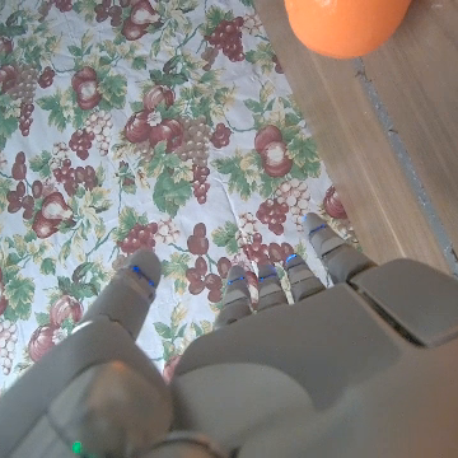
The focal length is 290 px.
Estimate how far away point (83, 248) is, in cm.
55.3
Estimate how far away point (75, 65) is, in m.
0.620
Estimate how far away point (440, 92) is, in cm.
18.1
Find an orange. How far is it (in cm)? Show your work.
Location: (344, 27)
Edges: (293, 29), (395, 29)
Apparent span = 395 - 293 = 102 px
Actual span ≈ 5.8 cm
Distance = focal length * actual span / apparent span = 290 * 5.8 / 102 = 16.5 cm
